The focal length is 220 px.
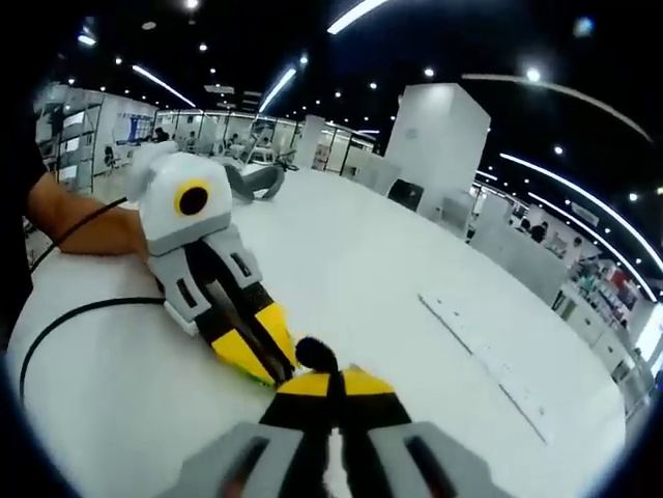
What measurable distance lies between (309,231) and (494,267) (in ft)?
2.27

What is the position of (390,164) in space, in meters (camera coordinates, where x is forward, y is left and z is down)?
(1.342, -0.382, -0.668)

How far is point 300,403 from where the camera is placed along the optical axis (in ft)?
0.24

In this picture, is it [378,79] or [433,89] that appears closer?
[433,89]

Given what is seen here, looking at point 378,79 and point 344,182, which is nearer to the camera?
point 344,182

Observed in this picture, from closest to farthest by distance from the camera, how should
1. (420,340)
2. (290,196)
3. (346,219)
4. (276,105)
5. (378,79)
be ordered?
1. (420,340)
2. (346,219)
3. (290,196)
4. (378,79)
5. (276,105)

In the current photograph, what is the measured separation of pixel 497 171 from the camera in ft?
14.20

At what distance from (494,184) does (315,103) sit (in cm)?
541.5

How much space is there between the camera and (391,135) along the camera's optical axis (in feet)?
9.15

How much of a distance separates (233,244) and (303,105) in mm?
6881

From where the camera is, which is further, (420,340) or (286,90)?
(286,90)

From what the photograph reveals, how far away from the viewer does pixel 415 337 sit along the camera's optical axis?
0.750ft

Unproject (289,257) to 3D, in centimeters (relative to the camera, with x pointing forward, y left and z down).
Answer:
(31.4, 6.4, -0.8)

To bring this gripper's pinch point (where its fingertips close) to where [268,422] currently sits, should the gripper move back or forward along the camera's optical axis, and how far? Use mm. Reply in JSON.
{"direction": "back", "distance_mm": 70}

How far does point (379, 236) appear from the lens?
52.6 centimetres

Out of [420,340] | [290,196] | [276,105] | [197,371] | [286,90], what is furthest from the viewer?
[276,105]

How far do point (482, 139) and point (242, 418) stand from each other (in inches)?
143.36

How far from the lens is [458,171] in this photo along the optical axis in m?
2.44

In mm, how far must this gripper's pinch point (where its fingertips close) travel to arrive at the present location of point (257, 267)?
100

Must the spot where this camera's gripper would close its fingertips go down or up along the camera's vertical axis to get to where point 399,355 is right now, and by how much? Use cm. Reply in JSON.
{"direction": "down", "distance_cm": 3.7}

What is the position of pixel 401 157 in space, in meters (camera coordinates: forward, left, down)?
(2.680, -0.940, -1.468)

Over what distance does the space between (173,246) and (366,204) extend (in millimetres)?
791

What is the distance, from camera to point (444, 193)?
2542 millimetres

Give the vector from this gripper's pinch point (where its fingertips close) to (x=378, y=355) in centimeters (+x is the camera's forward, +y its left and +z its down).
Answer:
(6.5, -3.2, 3.3)

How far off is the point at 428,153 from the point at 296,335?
282.3 cm

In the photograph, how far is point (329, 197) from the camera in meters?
0.78

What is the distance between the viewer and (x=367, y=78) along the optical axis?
290.8 centimetres
